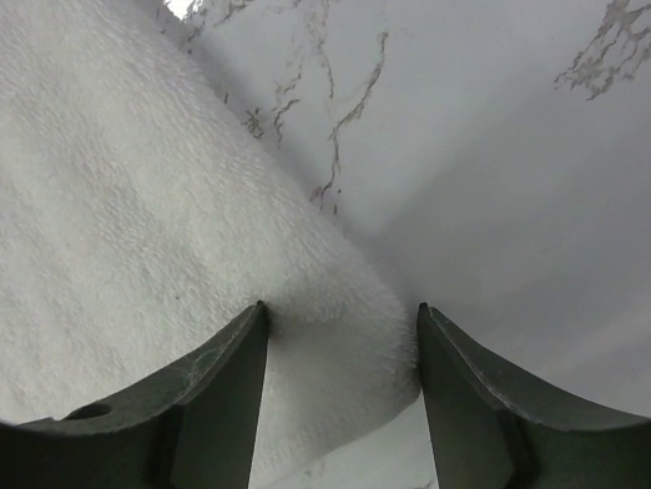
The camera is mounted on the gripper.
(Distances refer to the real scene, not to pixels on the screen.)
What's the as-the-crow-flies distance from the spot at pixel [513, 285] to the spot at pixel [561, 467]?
9.9 cm
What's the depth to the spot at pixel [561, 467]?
5.1 cm
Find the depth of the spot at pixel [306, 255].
14.6 cm
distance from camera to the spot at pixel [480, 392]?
8.5 cm
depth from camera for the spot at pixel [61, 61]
13.4 cm
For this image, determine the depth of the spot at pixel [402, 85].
12.8 cm
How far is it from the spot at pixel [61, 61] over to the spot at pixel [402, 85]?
9.2 cm
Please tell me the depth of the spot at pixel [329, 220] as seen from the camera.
14.4 cm
